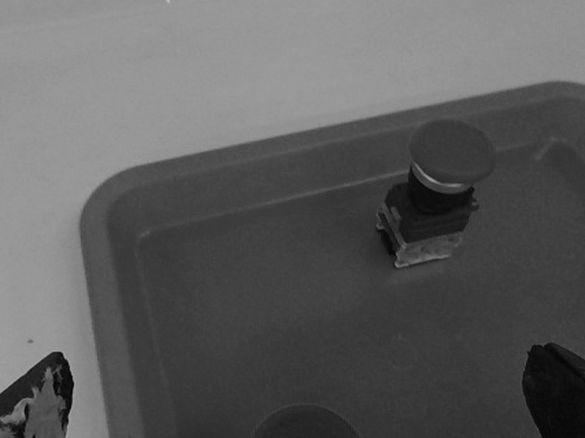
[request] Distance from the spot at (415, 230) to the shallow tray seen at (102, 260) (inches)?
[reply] They're about 5.8 inches apart.
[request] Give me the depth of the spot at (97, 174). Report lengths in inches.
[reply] 12.9 inches or so.
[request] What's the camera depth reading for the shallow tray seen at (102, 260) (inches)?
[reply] Estimated at 9.9 inches.
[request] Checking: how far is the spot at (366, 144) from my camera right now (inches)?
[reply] Roughly 12.5 inches.
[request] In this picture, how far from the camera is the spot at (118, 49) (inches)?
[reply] Roughly 16.1 inches from the viewpoint.
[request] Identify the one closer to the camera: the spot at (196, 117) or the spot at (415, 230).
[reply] It's the spot at (415, 230).
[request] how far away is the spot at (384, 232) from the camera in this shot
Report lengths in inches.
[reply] Somewhere near 11.8 inches.
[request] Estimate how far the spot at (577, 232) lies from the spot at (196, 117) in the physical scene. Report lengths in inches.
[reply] My estimate is 9.4 inches.
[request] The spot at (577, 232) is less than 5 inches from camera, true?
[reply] no
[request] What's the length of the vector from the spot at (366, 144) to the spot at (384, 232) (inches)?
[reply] Estimated: 2.1 inches.
